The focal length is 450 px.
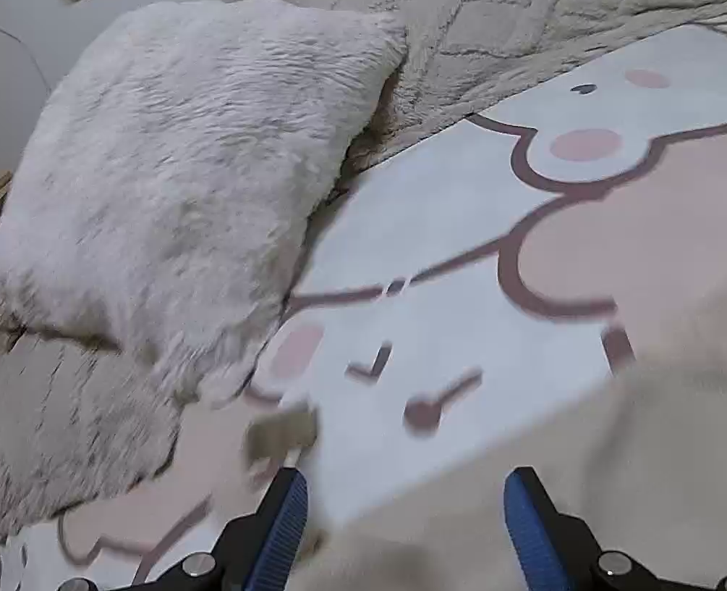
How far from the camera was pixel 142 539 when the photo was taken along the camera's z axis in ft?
0.823

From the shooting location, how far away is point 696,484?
0.114m

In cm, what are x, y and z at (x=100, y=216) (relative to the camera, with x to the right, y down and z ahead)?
(-19.9, -6.6, 29.2)

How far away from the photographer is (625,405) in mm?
148

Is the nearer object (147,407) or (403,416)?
(403,416)

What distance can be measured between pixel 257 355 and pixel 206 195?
12.1 centimetres

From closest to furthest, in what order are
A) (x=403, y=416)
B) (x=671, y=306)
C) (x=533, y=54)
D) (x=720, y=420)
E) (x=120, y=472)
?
(x=720, y=420) → (x=671, y=306) → (x=403, y=416) → (x=120, y=472) → (x=533, y=54)

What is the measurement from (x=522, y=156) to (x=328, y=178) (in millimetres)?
151

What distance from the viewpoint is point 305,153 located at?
1.087 ft

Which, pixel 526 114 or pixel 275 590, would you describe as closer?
pixel 275 590

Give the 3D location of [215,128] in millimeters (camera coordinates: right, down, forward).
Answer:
(-112, -128, 307)

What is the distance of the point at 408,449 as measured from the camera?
7.67 inches

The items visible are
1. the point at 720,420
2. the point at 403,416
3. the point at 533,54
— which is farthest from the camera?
the point at 533,54

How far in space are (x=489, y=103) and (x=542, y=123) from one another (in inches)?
2.88

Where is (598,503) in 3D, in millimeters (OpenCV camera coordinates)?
(85, 73, 132)

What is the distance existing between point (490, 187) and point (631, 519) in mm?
221

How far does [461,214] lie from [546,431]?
0.524 ft

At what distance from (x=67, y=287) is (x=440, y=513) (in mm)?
313

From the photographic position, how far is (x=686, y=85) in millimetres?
245

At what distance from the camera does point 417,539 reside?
0.163 metres

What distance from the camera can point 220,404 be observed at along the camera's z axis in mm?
296

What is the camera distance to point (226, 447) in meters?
0.264
